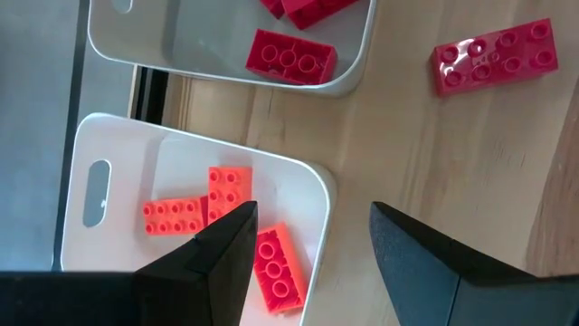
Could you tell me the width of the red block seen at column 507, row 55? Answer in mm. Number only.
31
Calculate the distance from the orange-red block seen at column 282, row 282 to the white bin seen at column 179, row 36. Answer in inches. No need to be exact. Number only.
9
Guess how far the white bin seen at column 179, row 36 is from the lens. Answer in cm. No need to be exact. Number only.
27
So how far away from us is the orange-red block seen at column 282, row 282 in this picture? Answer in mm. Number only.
226
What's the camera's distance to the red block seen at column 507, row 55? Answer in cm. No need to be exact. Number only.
18
